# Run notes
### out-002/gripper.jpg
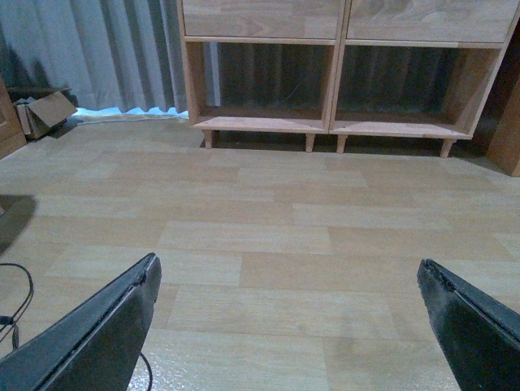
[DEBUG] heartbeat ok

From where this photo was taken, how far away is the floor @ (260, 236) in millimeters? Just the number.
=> 942
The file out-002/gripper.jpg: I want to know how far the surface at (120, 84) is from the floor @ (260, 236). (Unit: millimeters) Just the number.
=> 1368
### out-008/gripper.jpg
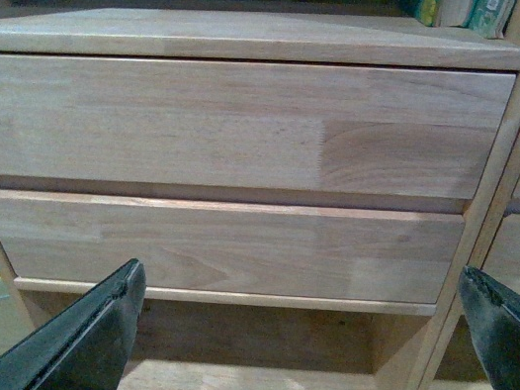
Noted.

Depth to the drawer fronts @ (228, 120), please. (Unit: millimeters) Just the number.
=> 386
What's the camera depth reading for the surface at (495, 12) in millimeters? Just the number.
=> 367
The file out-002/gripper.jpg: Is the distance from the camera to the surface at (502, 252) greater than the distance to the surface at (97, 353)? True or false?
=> True
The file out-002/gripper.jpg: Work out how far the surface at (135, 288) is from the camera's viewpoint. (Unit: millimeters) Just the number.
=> 83
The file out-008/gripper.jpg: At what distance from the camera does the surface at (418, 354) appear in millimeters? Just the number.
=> 562
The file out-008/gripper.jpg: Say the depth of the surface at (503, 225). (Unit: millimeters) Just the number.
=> 431
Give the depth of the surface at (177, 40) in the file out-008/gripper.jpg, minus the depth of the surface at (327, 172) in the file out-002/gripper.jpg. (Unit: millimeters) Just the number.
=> -930
